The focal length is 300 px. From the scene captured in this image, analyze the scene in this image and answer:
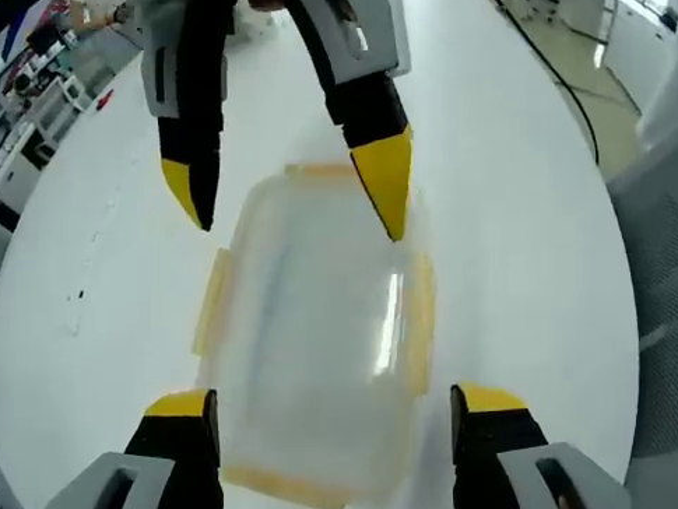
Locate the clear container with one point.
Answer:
[316, 343]

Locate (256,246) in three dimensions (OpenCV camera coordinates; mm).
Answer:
(-69, -6, 243)

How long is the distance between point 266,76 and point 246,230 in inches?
10.56

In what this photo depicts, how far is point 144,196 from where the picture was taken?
307mm

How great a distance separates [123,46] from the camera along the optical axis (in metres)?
0.845

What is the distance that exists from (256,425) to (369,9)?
235 mm

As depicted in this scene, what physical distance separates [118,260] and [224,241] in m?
0.152

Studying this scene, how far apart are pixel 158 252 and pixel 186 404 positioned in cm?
22.6

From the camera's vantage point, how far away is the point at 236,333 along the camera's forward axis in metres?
0.213

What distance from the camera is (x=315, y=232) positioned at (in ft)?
0.782

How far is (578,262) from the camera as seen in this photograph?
185 millimetres

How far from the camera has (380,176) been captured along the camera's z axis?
10.3cm

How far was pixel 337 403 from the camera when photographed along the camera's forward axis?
0.179 meters

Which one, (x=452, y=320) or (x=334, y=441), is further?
(x=452, y=320)

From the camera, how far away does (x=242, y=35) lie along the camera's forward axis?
445 millimetres

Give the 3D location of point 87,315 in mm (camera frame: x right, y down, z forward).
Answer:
(-294, 72, 249)

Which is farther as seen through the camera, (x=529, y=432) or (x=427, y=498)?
(x=427, y=498)

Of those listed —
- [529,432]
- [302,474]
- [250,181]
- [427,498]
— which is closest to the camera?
[529,432]
